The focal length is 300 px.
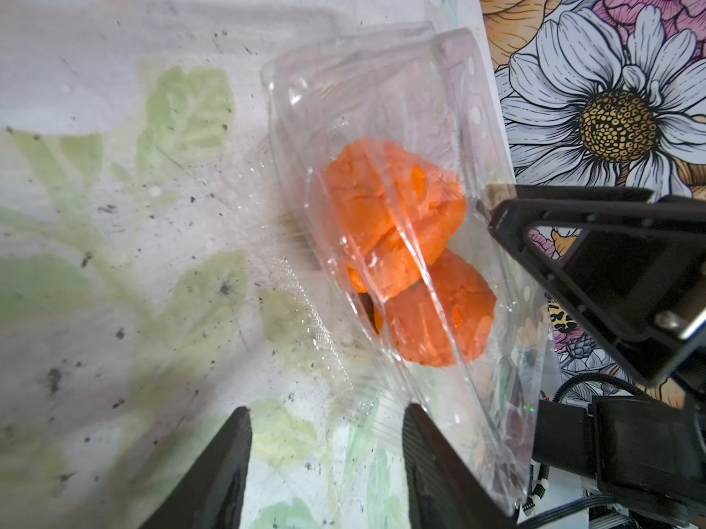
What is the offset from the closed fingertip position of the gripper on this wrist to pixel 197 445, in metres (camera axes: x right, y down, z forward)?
(-0.045, 0.009, 0.001)

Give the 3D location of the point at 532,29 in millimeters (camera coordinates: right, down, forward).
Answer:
(272, -336, 465)

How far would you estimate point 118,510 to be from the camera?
0.08 metres

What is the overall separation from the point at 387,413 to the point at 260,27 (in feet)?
0.64

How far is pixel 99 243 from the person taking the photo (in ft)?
0.26

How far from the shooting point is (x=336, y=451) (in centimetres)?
14.4

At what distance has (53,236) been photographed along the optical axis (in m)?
0.07

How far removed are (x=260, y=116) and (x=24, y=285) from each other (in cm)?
9.4

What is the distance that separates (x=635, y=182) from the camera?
475 mm

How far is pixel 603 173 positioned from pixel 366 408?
0.54 metres

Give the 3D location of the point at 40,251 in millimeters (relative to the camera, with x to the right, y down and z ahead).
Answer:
(-80, -3, 70)

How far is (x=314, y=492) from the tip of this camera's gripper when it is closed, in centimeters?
6.0

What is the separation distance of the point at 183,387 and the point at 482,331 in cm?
14.0

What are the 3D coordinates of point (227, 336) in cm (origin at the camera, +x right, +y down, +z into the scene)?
(-4.7, 2.5, 10.7)

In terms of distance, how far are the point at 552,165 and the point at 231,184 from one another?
1.861 ft

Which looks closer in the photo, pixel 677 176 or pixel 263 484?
pixel 263 484

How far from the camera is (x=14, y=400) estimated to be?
66 millimetres

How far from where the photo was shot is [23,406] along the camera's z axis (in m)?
0.07

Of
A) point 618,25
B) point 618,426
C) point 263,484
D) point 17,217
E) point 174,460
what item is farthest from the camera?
point 618,25

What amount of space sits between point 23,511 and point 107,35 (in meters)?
0.12

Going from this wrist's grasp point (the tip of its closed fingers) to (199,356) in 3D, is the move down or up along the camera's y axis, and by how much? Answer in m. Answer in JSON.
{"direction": "up", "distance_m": 0.018}

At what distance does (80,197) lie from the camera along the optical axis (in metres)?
0.08

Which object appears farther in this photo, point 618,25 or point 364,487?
point 618,25

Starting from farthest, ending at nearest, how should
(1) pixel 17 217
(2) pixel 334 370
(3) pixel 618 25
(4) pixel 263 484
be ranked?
1. (3) pixel 618 25
2. (2) pixel 334 370
3. (4) pixel 263 484
4. (1) pixel 17 217

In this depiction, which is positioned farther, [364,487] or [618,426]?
[618,426]

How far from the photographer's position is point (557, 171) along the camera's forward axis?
51.6 centimetres

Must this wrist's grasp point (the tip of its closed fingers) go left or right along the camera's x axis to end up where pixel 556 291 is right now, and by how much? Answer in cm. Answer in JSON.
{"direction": "right", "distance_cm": 9.7}
